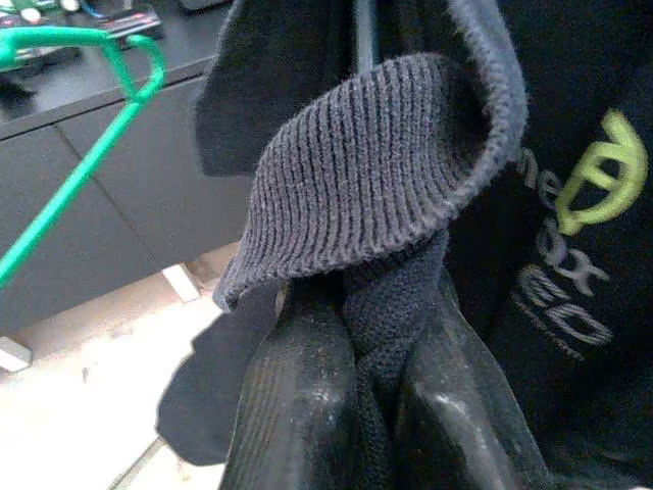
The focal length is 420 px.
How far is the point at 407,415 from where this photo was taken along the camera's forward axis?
6.0cm

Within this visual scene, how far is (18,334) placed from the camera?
941 millimetres

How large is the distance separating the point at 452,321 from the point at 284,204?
0.034m

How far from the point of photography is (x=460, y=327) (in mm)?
65

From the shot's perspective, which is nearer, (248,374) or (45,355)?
(248,374)

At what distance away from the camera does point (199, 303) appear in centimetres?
95.1

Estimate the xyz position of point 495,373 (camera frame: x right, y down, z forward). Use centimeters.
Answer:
(2.5, 1.9, 6.1)

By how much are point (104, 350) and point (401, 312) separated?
3.296 ft

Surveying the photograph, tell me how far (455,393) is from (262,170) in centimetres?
4.8

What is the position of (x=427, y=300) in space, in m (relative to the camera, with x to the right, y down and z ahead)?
(0.015, 0.009, 0.065)

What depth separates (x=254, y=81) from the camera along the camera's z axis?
10.9cm

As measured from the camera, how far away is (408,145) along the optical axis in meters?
0.060

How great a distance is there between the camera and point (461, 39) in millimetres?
61

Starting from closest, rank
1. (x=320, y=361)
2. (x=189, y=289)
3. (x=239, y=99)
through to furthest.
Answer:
1. (x=320, y=361)
2. (x=239, y=99)
3. (x=189, y=289)

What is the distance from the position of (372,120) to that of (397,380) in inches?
1.57

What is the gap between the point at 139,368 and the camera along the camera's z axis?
34.27 inches

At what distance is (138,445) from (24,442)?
24.4 centimetres

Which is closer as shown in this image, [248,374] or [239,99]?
[248,374]

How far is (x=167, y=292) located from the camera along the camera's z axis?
3.210ft

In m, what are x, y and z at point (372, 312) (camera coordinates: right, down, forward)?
(0.007, 0.011, 0.066)

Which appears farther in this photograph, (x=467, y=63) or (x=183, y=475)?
(x=183, y=475)

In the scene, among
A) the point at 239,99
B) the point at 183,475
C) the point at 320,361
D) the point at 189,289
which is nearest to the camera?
the point at 320,361
